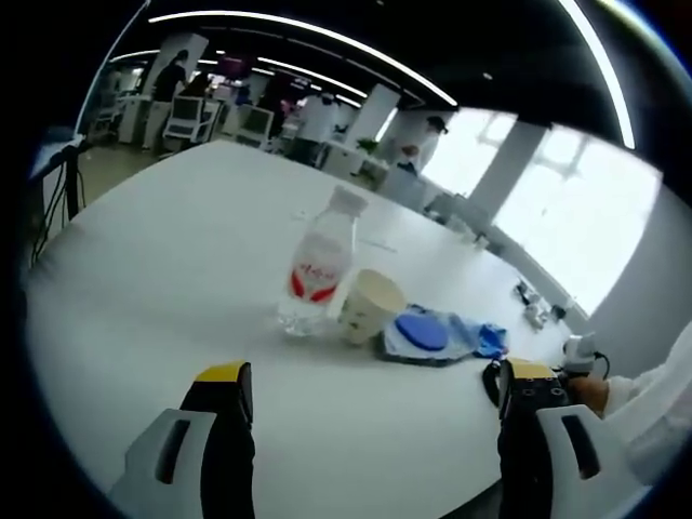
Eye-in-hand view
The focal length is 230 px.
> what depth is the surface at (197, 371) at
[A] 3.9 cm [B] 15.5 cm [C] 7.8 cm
[B] 15.5 cm
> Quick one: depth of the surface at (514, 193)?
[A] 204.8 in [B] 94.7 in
[B] 94.7 in
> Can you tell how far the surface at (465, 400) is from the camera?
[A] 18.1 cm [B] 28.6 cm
[B] 28.6 cm
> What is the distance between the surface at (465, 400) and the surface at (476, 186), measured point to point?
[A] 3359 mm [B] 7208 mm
[A] 3359 mm
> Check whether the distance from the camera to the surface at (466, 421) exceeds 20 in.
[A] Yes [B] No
[B] No
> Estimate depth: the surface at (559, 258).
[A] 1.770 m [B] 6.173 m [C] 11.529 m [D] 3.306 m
[A] 1.770 m
